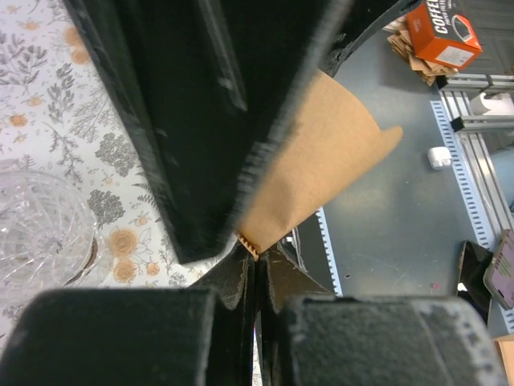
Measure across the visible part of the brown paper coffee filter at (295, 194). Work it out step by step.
Actual size ≈ 5.7 cm
Edges: (256, 249), (361, 104)
Size in the image = √((361 − 256)² + (249 − 104)²) = 179 px
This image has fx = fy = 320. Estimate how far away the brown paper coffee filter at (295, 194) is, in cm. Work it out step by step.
Depth = focal length × actual size ÷ size in the image = 320 × 5.7 ÷ 179 = 10.2 cm
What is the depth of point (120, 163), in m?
0.486
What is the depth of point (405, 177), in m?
0.639
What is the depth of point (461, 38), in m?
0.673
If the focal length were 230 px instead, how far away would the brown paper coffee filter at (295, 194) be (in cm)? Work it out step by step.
Depth = focal length × actual size ÷ size in the image = 230 × 5.7 ÷ 179 = 7.3 cm
